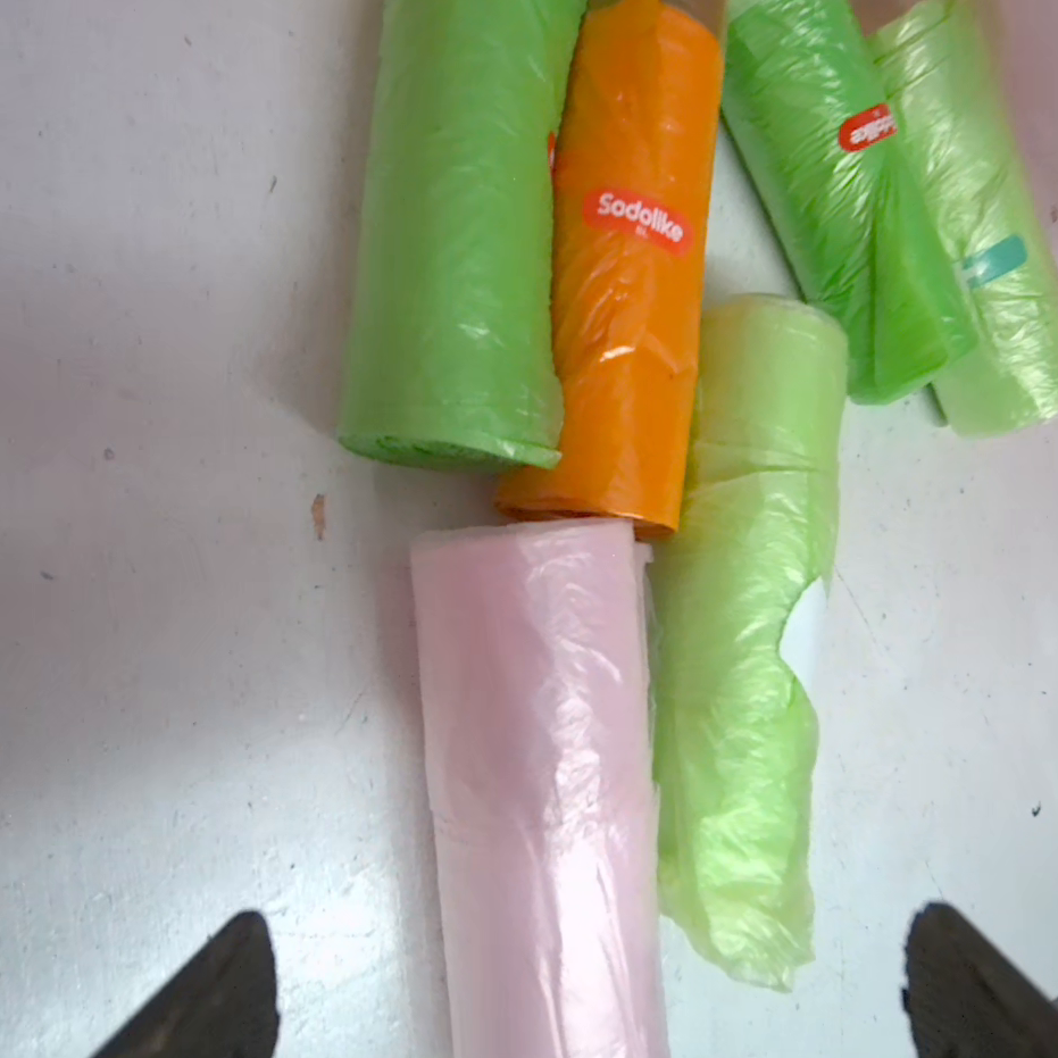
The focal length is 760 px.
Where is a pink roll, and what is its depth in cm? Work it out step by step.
Location: (530, 614)
Edge pixels: (438, 866), (655, 849)
Size in pixels = √((655 - 438)² + (866 - 849)²) = 218 px
Real size ≈ 4.8 cm
Distance from the camera = focal length × real size / size in pixels = 760 × 4.8 / 218 = 16.7 cm
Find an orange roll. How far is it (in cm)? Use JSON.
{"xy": [635, 141], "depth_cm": 17.9}
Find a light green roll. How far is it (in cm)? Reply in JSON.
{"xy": [1007, 386], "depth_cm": 26.6}
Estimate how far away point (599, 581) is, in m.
0.16
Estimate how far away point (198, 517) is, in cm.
16.4
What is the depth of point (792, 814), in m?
0.18
